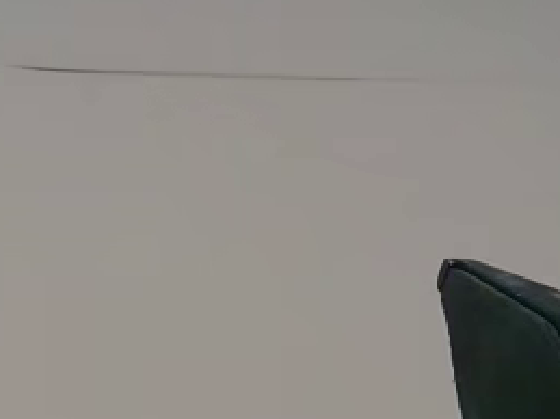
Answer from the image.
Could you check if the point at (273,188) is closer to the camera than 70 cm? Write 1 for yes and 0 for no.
1

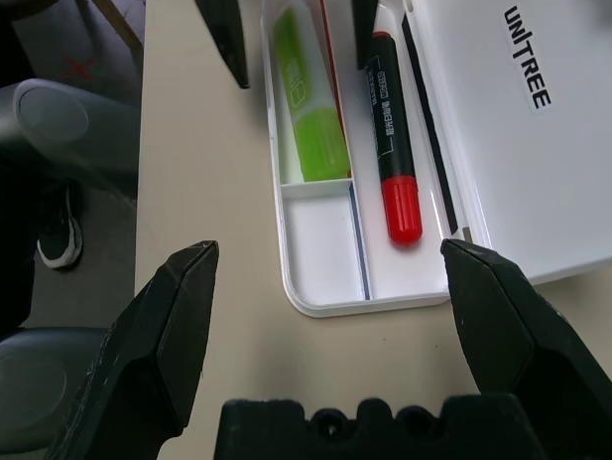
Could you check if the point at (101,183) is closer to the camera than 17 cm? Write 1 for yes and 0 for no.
0

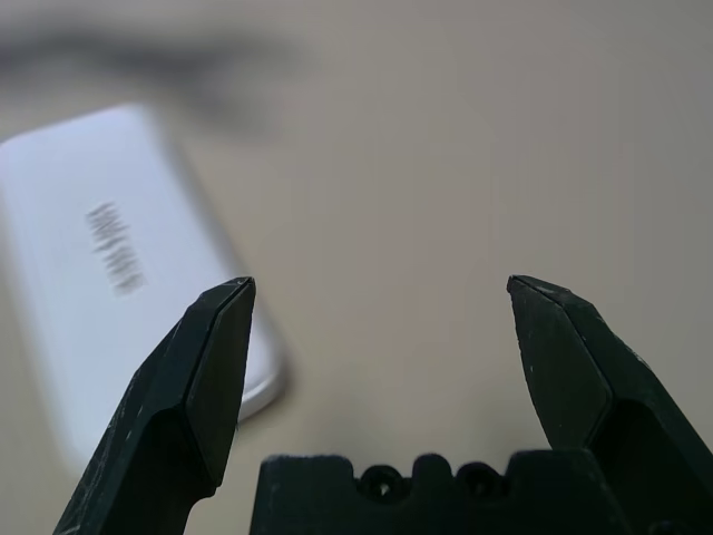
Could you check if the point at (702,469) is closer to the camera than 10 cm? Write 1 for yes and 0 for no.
1

